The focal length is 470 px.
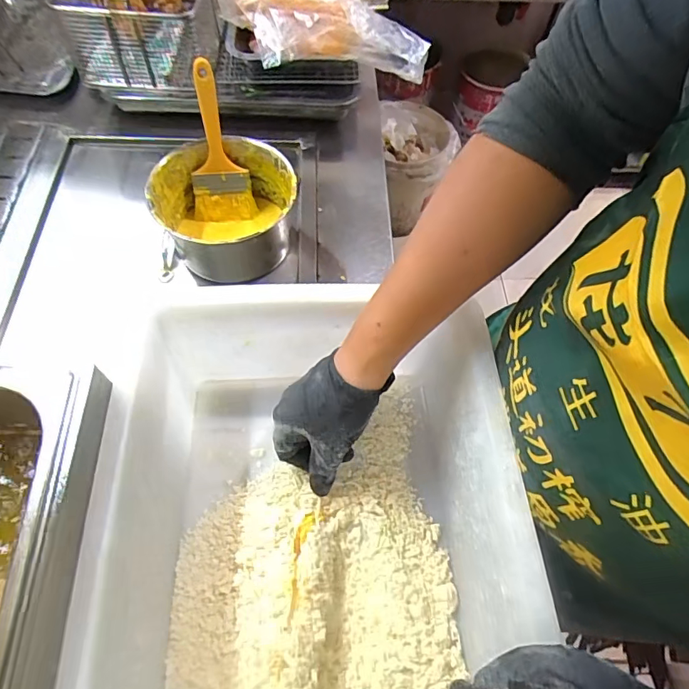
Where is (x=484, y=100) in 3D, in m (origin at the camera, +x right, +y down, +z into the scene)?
(0.597, -1.040, 2.020)

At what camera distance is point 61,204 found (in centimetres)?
71.8

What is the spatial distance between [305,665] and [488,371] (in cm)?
28.7

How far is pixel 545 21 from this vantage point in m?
2.157

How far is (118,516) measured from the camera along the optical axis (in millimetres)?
366

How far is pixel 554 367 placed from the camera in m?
0.311

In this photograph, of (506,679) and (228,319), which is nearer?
(506,679)

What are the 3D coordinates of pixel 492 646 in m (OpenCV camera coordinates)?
(0.119, 0.241, 0.379)

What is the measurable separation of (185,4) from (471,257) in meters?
0.869

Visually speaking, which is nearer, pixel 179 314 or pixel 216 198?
pixel 179 314

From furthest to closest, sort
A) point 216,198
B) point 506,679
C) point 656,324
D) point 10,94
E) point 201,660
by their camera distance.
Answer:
point 10,94, point 216,198, point 201,660, point 506,679, point 656,324

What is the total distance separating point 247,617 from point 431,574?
0.569 ft

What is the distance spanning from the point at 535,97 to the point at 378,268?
1.163 feet

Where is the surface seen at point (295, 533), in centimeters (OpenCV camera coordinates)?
(-4.7, 18.3, 45.7)

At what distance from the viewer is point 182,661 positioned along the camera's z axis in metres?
0.410

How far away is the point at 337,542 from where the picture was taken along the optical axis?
0.455 meters

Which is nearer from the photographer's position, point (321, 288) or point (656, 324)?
point (656, 324)

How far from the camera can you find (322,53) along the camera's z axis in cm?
75.0

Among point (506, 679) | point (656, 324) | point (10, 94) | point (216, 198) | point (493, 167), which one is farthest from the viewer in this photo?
point (10, 94)

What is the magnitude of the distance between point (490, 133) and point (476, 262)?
3.67 inches

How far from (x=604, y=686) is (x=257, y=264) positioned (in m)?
0.562

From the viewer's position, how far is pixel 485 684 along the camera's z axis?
295mm

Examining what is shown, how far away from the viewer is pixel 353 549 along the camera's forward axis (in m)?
0.458
